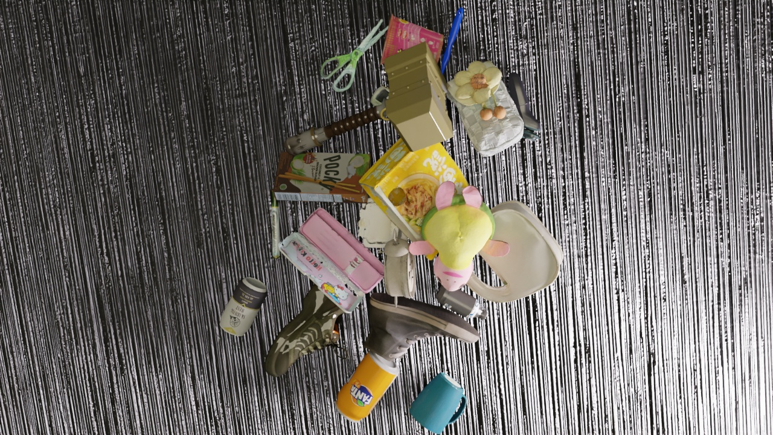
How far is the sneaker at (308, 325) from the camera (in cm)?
115.6
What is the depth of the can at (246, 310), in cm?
117.7
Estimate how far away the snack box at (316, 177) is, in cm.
112.4
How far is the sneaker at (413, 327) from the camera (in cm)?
114.6
